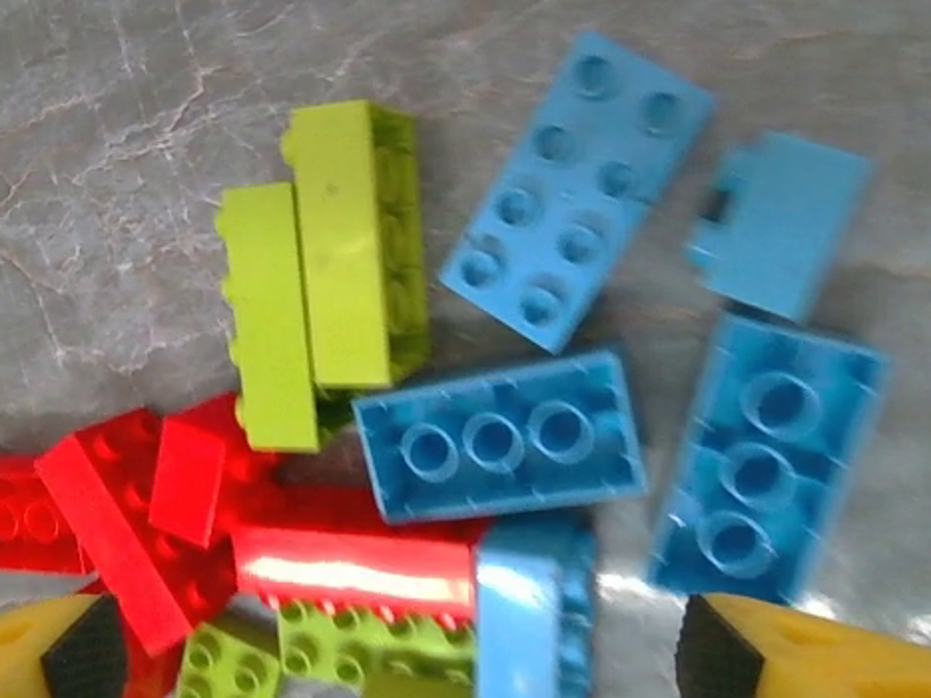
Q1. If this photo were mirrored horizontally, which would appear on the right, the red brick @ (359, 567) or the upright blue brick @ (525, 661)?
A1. the red brick

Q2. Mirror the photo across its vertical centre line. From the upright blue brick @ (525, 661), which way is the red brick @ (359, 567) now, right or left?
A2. right

